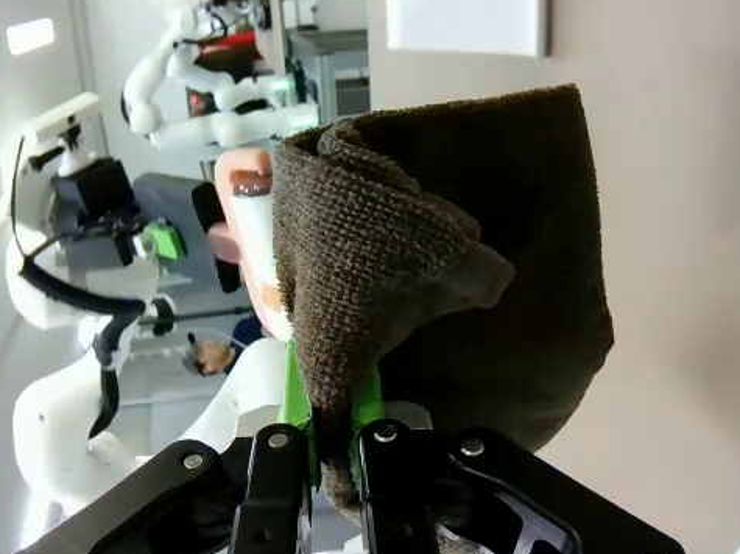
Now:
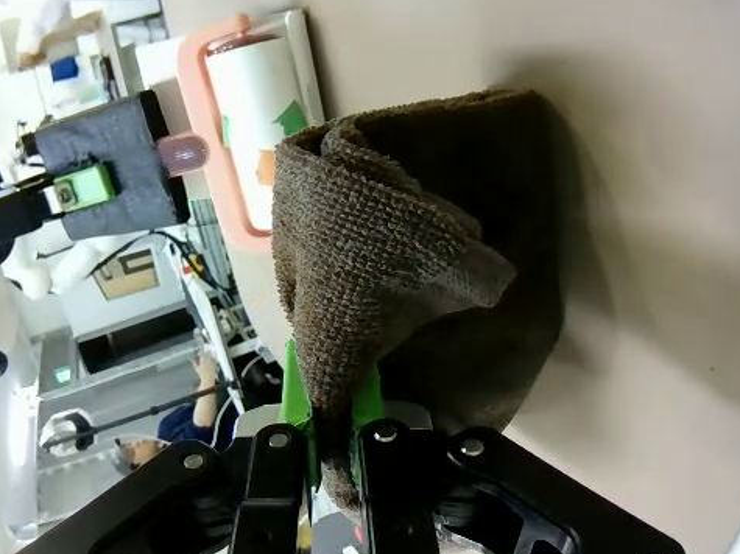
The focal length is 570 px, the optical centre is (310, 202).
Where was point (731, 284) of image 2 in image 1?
out of view
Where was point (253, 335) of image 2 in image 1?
hidden
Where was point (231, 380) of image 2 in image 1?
hidden
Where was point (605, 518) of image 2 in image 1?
on the gripper
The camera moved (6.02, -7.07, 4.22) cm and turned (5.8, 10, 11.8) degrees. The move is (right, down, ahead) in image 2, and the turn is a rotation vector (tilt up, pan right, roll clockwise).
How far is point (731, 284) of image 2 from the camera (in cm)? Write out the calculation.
In image 1: out of view, so can't triangulate
Depth ≈ 11.6 cm
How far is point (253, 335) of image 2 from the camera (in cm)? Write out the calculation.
In image 1: hidden, so can't triangulate
Depth ≈ 232.2 cm
